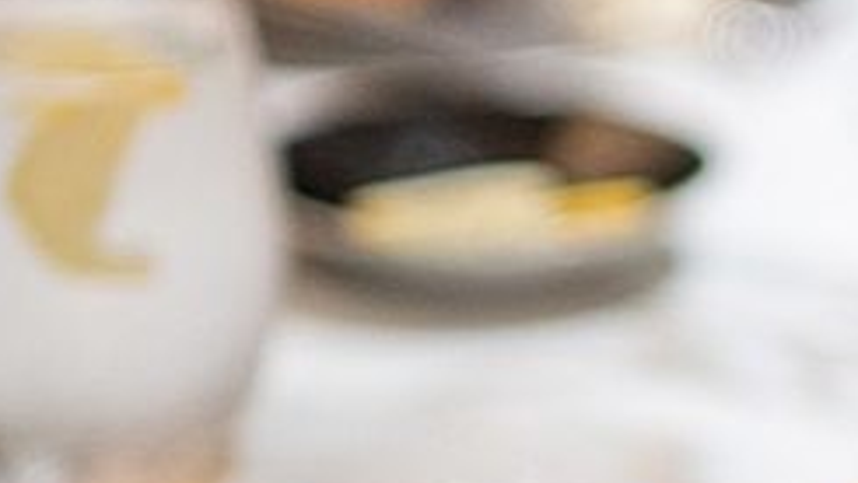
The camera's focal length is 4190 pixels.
Longest side of the blurred plate at pixel (478, 183) — how long?
Answer: 4.0 inches.
The blurred plate at pixel (478, 183) and the drinking glass at pixel (61, 208): which is further from the camera?
Answer: The blurred plate.
